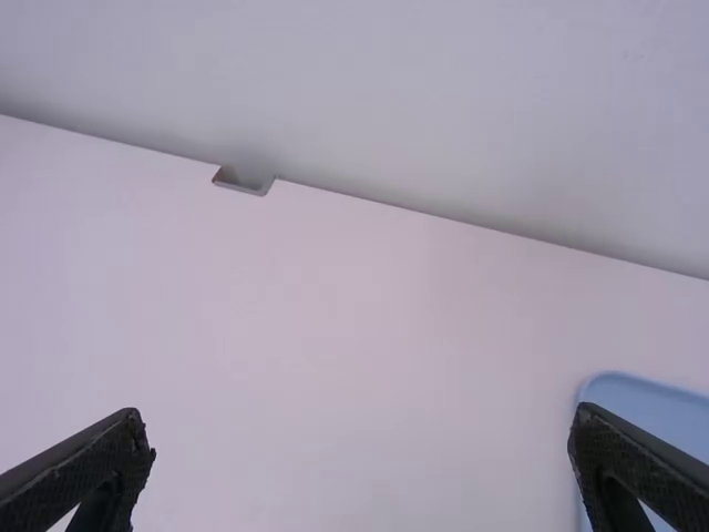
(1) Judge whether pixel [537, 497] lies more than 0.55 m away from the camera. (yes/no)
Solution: no
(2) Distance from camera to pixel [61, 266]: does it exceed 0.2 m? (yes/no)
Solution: yes
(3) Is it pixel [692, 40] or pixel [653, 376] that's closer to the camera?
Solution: pixel [692, 40]
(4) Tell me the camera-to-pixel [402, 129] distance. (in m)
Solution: 0.429 m
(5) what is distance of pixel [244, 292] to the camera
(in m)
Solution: 0.394 m
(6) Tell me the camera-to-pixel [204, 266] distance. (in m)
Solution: 0.408 m
